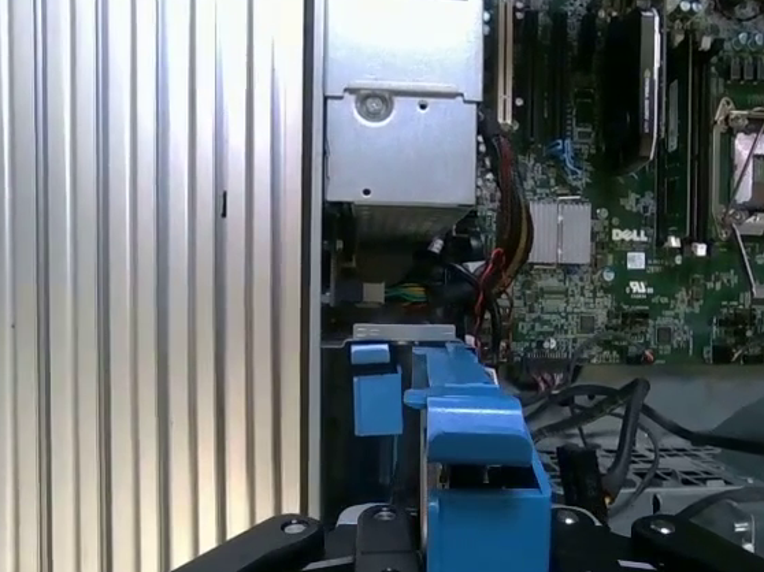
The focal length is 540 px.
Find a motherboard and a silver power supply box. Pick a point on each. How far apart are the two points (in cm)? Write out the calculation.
Motherboard: at (700, 240), depth ≈ 37.7 cm
Silver power supply box: at (404, 37), depth ≈ 22.2 cm
Difference across the image ≈ 21.4 cm
Depth difference = 37.7 - 22.2 = 15.5 cm
Distance = √(difference across the image² + depth difference²) = √(21.4² + 15.5²) = 26.4 cm
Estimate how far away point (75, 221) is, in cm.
36.3
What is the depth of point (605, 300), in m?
0.383
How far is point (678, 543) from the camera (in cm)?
9.7
